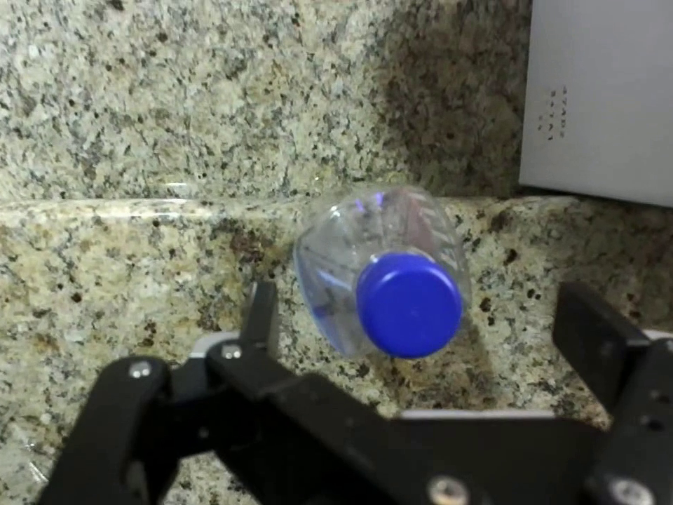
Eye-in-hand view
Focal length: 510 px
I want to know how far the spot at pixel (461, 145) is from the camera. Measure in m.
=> 0.431
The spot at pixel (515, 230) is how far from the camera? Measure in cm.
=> 32.7
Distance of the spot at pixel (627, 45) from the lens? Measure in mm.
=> 284
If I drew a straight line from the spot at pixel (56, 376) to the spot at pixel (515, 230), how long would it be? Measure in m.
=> 0.306
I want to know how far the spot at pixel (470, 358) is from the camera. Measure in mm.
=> 340
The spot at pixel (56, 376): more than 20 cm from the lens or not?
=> Yes.
